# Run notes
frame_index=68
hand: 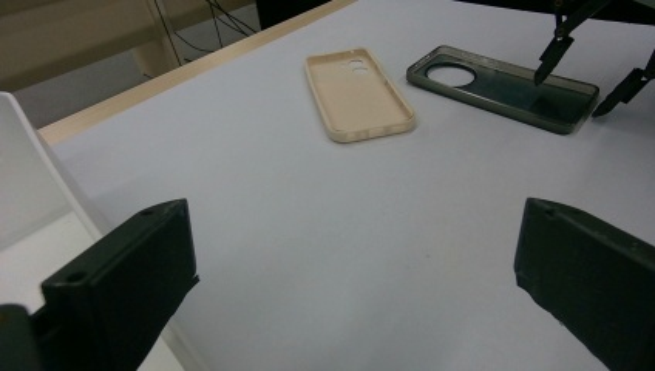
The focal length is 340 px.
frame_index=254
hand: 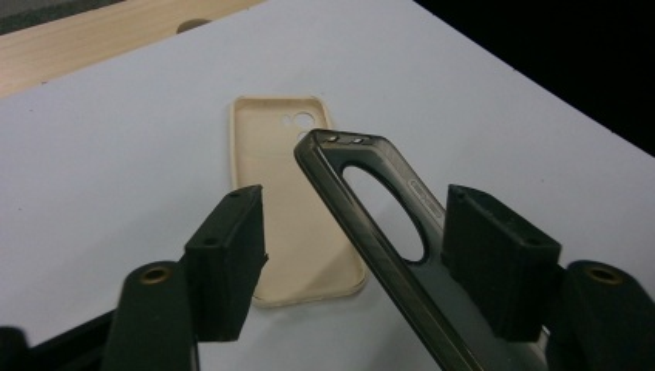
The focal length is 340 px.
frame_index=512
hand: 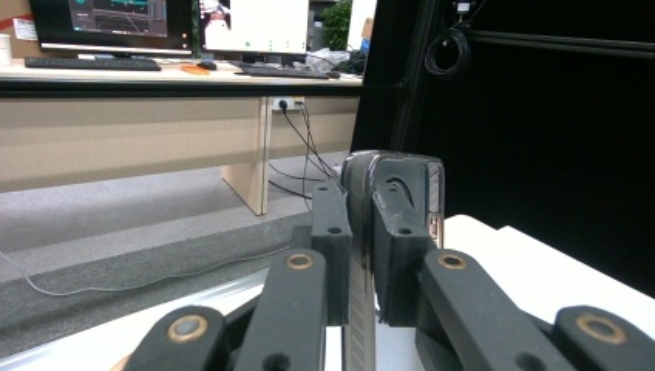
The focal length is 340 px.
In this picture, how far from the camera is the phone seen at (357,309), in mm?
The depth is 98mm.
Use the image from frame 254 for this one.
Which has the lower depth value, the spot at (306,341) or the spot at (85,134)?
I'd say the spot at (306,341).
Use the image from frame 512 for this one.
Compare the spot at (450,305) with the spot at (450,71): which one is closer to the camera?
The spot at (450,305) is closer.
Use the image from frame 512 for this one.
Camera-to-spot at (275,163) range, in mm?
The camera is 2442mm from the spot at (275,163).
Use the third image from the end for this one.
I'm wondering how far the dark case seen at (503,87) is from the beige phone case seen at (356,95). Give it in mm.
About 148mm, straight-line.
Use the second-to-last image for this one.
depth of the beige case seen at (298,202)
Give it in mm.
I'd estimate 248mm.
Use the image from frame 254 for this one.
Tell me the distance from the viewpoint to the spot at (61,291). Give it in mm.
Somewhere near 187mm.
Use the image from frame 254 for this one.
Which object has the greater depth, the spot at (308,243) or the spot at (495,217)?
The spot at (308,243) is further away.
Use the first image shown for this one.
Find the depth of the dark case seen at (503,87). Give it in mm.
It's about 336mm away.
